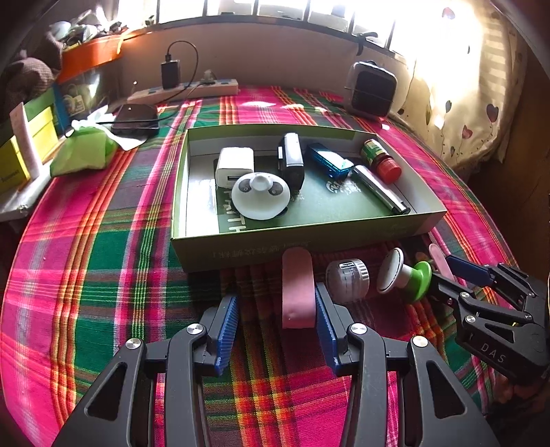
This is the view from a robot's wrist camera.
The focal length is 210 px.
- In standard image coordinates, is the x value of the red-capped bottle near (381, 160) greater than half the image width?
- yes
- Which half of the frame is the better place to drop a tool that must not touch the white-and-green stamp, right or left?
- left
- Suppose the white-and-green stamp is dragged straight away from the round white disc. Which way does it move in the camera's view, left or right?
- right
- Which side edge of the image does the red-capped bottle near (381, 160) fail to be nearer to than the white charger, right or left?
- left
